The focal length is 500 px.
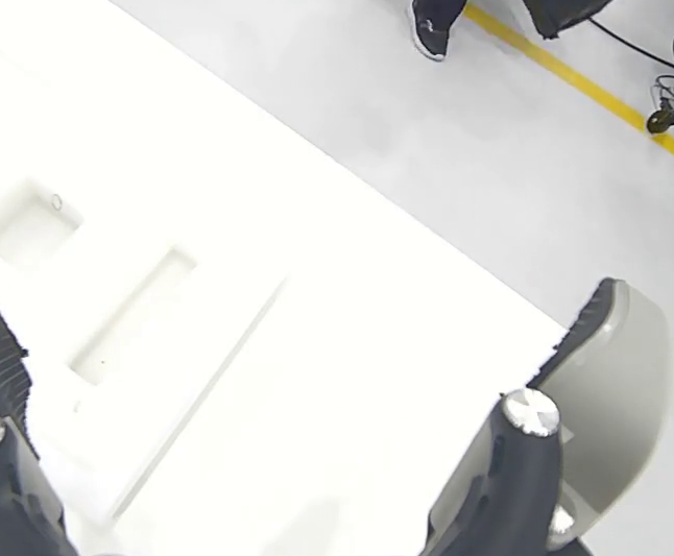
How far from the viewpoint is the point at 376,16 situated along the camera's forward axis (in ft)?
5.028

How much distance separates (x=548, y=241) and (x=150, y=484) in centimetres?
125.4

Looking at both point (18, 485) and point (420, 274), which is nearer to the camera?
point (18, 485)

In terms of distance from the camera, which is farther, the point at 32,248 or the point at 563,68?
the point at 563,68

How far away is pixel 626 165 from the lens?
1.598 meters

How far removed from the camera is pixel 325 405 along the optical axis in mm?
318

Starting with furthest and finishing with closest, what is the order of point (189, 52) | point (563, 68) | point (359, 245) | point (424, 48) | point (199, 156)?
point (563, 68)
point (424, 48)
point (189, 52)
point (359, 245)
point (199, 156)

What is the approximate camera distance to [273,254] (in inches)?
12.07

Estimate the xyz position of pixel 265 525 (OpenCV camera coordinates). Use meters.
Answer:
(-0.042, 0.140, 0.279)

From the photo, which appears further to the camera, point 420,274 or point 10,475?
point 420,274

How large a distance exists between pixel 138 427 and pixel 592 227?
1.422 m

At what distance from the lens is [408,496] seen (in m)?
0.311

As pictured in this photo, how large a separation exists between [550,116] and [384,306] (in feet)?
4.791

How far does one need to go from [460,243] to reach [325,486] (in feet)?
3.258

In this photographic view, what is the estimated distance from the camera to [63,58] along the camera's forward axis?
1.177 ft

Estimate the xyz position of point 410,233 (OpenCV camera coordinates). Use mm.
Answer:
(54, -35, 393)

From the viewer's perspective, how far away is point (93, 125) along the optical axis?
1.004ft

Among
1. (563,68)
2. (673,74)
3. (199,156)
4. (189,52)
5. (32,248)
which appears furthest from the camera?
(673,74)

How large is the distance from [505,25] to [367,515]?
1.847 m

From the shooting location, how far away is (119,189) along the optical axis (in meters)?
0.296

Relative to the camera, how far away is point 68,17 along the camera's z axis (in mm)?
377

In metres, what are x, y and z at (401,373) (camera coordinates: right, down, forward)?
(0.040, 0.064, 0.343)

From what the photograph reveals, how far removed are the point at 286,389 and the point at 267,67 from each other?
3.815 ft
